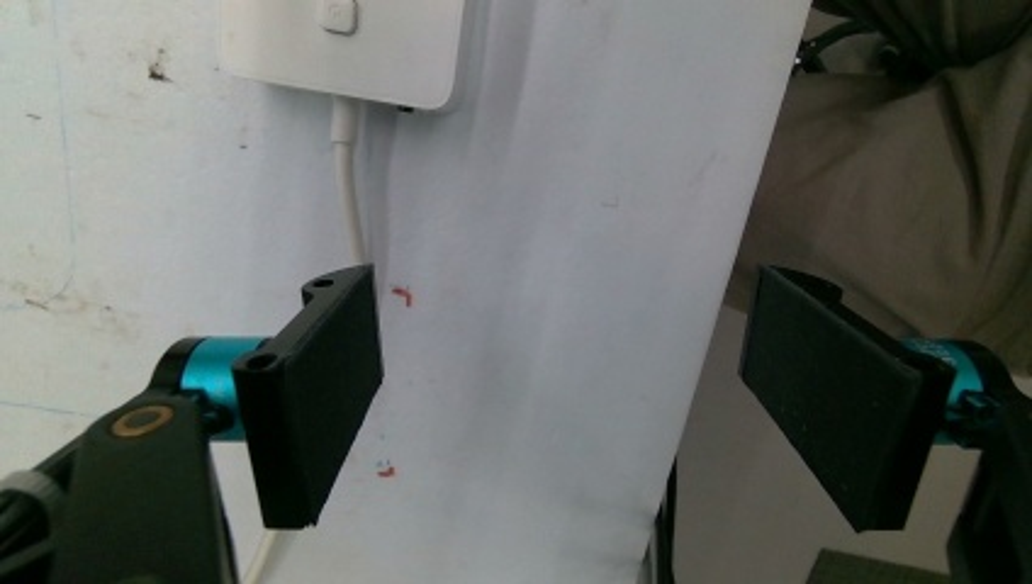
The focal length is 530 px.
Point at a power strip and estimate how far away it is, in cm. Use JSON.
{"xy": [366, 49], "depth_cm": 18.6}
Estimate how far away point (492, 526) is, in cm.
27.8
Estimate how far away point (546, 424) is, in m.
0.26
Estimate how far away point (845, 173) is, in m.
0.35
